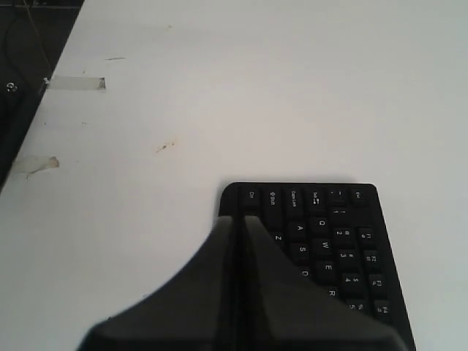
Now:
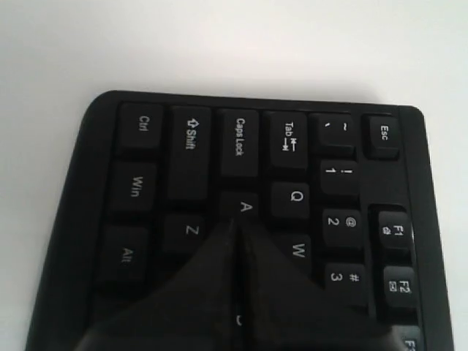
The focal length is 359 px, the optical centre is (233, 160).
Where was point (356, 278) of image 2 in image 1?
[352, 256]
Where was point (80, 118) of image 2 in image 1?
[218, 195]
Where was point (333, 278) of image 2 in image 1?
[342, 256]
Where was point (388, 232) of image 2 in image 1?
[364, 236]
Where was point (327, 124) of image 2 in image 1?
[332, 192]
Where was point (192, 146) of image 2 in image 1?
[273, 203]
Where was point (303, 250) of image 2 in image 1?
[327, 245]
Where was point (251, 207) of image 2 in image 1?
[302, 228]
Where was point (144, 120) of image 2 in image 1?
[251, 193]
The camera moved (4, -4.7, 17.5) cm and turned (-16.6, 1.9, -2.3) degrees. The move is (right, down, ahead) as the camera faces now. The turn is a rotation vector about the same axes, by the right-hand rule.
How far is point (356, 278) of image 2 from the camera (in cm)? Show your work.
In image 1: (352, 256)
Lens distortion: small
Corrected for the turn = (352, 256) rotated by (16.6, -1.9, 2.3) degrees = (333, 154)
Shift in y = 154 - 278 = -124 px
Pixels from centre = 154 - 160 = -6 px
Depth = (focal length * move down - pixels from centre * move ahead) / shift = (359 * (-4.7) - (-6) * 17.5) / (-124) = (-1687.3 - (-105)) / (-124) = -1582.3 / (-124) = 12.8 cm
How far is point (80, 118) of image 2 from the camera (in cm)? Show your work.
In image 1: (218, 195)
Lens distortion: small
Corrected for the turn = (218, 195) rotated by (16.6, -1.9, 2.3) degrees = (206, 89)
Shift in x = 206 - 80 = 126 px
Pixels from centre = 206 - 233 = -27 px
Depth = (focal length * move right - pixels from centre * move ahead) / shift = (359 * 4 - (-27) * 17.5) / 126 = (1436 - (-472.5)) / 126 = 1908.5 / 126 = 15.1 cm
